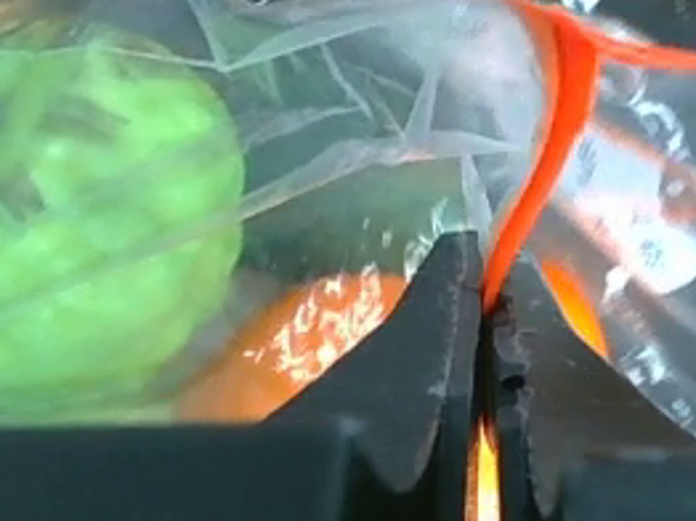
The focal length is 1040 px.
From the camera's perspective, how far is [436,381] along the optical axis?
95mm

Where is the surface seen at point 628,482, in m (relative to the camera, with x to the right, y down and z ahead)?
(0.009, 0.007, 0.035)

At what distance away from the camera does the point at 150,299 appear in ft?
0.715

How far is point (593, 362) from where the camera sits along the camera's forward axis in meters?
0.099

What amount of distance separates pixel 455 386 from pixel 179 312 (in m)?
0.132

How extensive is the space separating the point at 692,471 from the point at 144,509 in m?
0.018

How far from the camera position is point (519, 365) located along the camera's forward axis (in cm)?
9.9

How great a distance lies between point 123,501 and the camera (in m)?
0.036

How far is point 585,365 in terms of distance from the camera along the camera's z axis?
3.88 inches

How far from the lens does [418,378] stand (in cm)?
9.5

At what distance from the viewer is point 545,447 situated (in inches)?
3.09

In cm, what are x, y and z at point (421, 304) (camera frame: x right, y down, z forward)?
(0.8, 0.5, 11.8)
